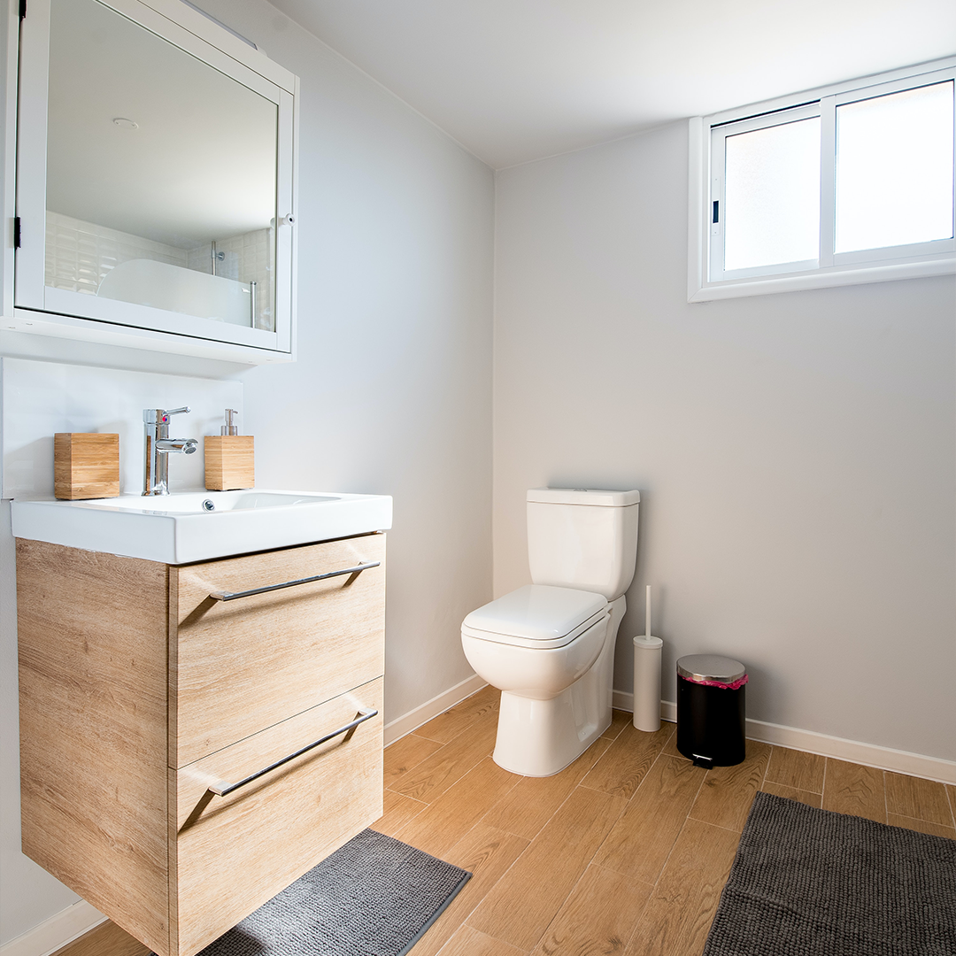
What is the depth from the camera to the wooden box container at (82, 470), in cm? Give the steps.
Opposite edges: (86, 433), (86, 498)
Actual span across the view ≈ 13.2 cm
Span in pixels = 498 - 433 = 65 px
Focal length ≈ 640 px
Depth = focal length * actual span / span in pixels = 640 * 13.2 / 65 = 130.0 cm
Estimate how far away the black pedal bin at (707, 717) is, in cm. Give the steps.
Opposite edges: (709, 653), (709, 767)
Actual span across the view ≈ 36.9 cm
Span in pixels = 767 - 653 = 114 px
Depth = focal length * actual span / span in pixels = 640 * 36.9 / 114 = 207.2 cm
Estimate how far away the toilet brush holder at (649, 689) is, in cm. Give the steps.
Opposite edges: (648, 636), (647, 731)
Actual span across the view ≈ 34.6 cm
Span in pixels = sqrt((648 - 647)^2 + (731 - 636)^2) = 95 px
Depth = focal length * actual span / span in pixels = 640 * 34.6 / 95 = 233.1 cm
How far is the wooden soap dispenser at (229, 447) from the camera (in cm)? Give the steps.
Opposite edges: (229, 409), (229, 490)
Actual span across the view ≈ 20.0 cm
Span in pixels = 490 - 409 = 81 px
Depth = focal length * actual span / span in pixels = 640 * 20.0 / 81 = 158.0 cm
